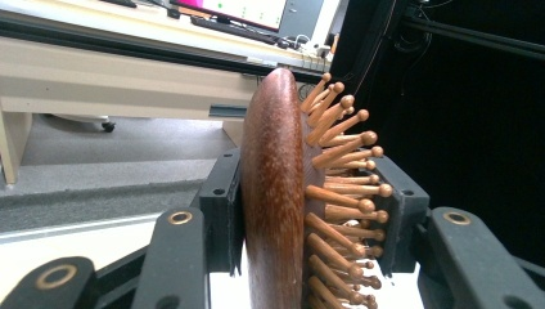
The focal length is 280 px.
the surface at [37, 104] distance to camera: 1062 mm
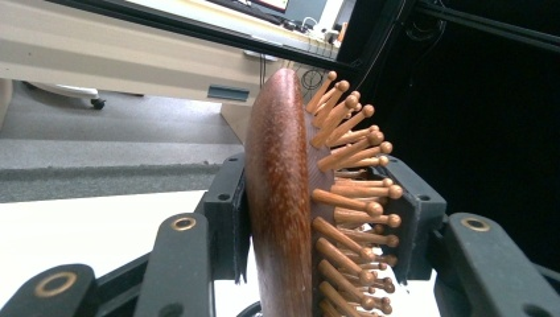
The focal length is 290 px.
the surface at [435, 89] distance to camera: 1224 mm
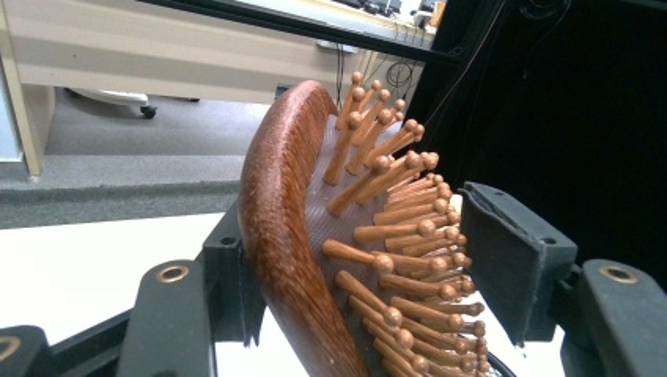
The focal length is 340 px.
the surface at [225, 74] distance to camera: 1239 mm
